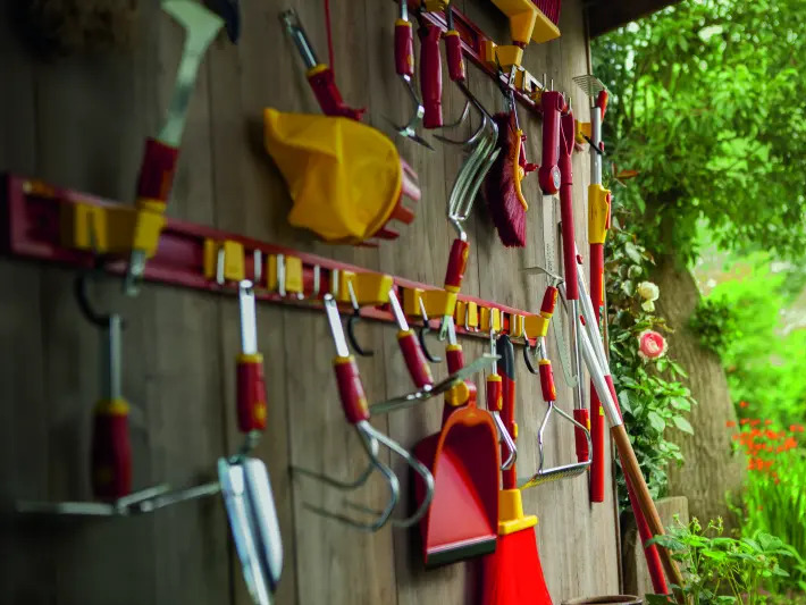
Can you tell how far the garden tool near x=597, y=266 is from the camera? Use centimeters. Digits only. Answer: 403.9
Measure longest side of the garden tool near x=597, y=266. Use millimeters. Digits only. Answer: 1217
